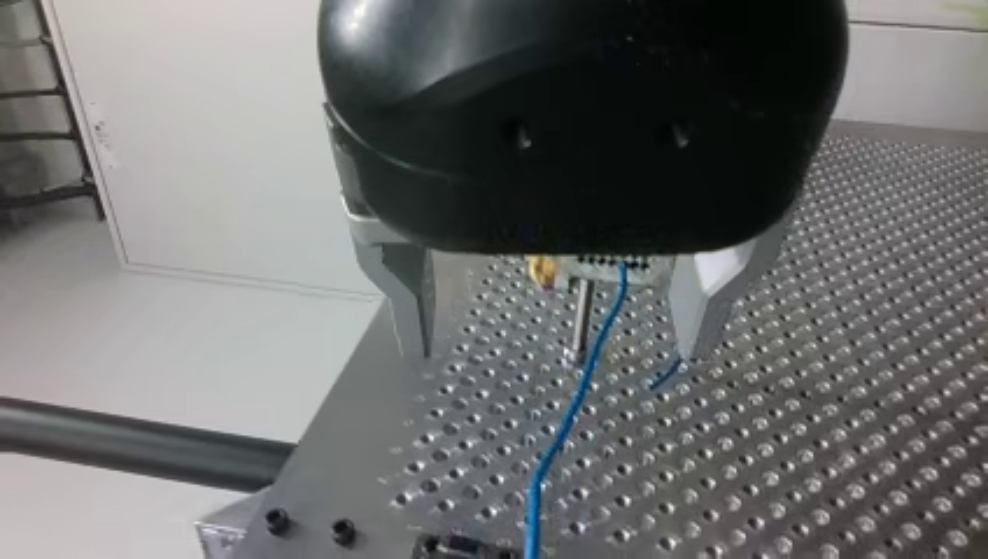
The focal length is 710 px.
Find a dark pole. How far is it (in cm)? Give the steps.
Position in the image: (187, 455)
Edges: (139, 472), (148, 422)
Apparent size = √((148 - 139)² + (472 - 422)²) = 51 px
Actual size ≈ 2.7 cm
Distance = focal length · actual size / apparent size = 710 · 2.7 / 51 = 37.6 cm
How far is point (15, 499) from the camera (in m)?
1.184
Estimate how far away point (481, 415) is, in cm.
37.9
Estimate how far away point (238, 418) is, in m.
1.356
